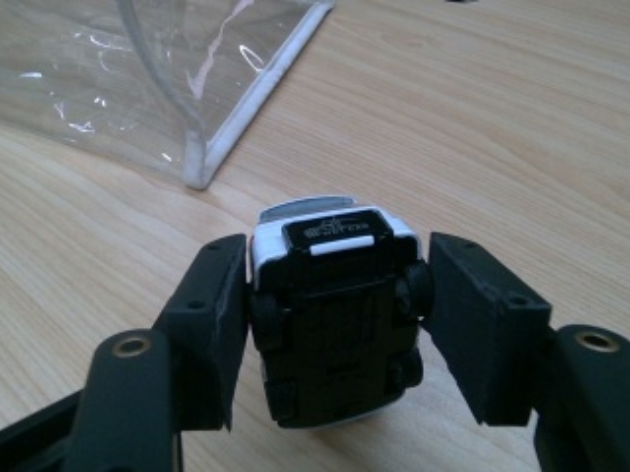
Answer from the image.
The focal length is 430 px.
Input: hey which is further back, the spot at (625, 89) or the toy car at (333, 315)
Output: The spot at (625, 89) is more distant.
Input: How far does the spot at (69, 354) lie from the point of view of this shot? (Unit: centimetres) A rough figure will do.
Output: Somewhere near 15 cm.
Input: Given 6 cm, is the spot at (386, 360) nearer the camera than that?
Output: nope
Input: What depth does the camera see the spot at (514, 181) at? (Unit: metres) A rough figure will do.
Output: That's 0.21 m.
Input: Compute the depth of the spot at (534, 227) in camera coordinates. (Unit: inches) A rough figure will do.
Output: It's about 7 in away.
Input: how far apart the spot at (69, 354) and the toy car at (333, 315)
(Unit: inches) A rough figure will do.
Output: Straight line: 4 in.
